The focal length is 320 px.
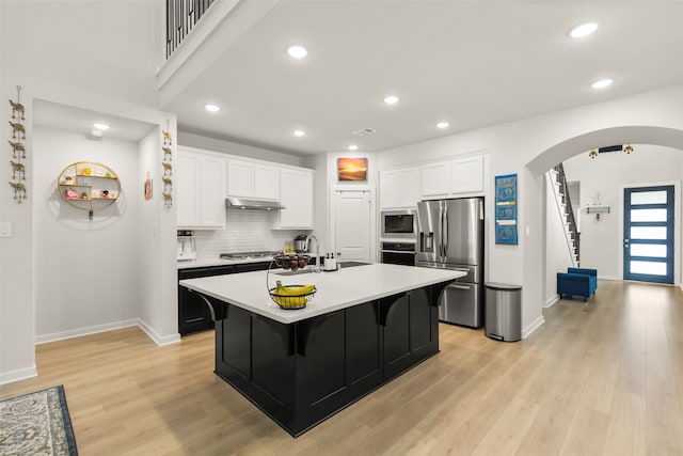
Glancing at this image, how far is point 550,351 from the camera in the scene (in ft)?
11.7

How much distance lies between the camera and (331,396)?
2.34m

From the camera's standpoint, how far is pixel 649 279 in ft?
24.9

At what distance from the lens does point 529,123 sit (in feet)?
13.1

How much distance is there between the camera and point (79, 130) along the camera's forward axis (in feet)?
13.1

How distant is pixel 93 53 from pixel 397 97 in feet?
10.3

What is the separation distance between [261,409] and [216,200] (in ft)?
9.81

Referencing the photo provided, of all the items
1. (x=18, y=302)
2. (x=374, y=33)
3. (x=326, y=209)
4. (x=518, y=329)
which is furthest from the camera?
(x=326, y=209)

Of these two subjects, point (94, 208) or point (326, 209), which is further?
point (326, 209)

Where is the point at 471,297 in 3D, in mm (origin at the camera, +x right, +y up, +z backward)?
(1745, -934, -4359)

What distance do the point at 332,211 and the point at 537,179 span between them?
3131 mm

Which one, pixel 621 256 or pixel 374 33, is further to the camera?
pixel 621 256

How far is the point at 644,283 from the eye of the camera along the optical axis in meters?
7.59

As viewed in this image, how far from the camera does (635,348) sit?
3607mm

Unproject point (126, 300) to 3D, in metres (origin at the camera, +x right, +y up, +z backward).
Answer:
(-2.95, -0.99, -4.44)

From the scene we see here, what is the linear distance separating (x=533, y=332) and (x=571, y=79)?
9.93ft

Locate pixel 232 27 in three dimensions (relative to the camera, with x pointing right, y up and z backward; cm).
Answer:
(-82, 151, -243)

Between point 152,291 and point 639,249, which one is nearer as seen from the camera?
point 152,291

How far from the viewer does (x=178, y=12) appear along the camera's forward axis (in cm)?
345

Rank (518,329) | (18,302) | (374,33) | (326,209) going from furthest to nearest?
1. (326,209)
2. (518,329)
3. (18,302)
4. (374,33)

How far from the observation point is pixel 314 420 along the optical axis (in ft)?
7.27

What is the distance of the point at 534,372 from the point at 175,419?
3093 mm

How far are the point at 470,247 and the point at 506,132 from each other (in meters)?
1.56
